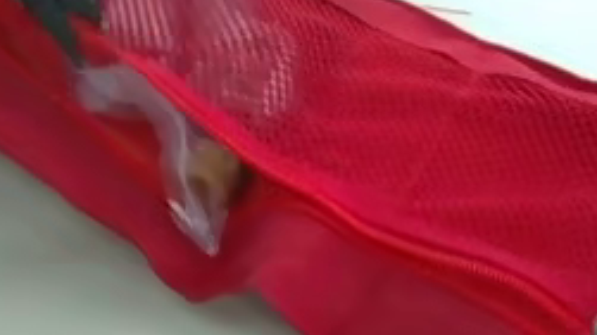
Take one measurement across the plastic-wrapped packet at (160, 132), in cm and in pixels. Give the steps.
True size ≈ 6.7 cm
Opposite edges: (108, 65), (227, 216)
Apparent size = √((227 - 108)² + (216 - 65)²) = 192 px
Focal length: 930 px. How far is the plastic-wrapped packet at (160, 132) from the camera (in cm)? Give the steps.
Depth = focal length · true size / apparent size = 930 · 6.7 / 192 = 32.5 cm
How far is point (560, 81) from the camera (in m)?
0.352
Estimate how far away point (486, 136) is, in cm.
32.4
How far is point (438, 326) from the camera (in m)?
0.269
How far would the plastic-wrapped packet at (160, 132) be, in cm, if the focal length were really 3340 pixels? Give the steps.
Depth = focal length · true size / apparent size = 3340 · 6.7 / 192 = 116.6 cm
